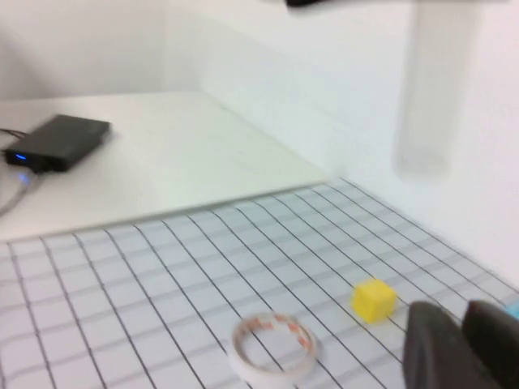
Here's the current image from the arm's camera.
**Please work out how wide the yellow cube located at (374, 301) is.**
5.1 centimetres

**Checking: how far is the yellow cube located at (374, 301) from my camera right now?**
56.1 centimetres

